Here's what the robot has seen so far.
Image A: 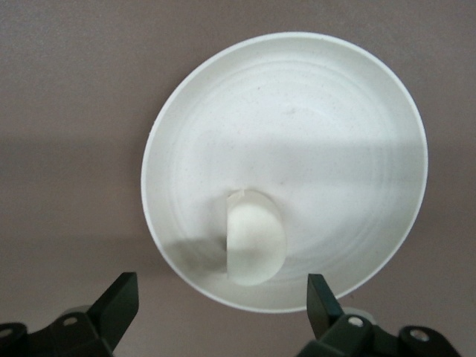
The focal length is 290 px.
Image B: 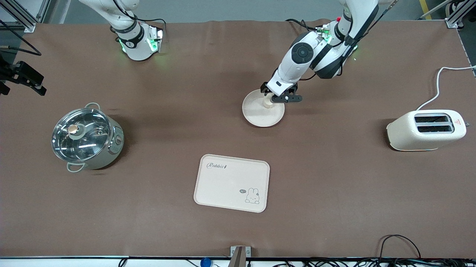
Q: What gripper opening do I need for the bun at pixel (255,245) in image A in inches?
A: 1.6
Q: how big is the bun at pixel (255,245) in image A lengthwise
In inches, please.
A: 2.6
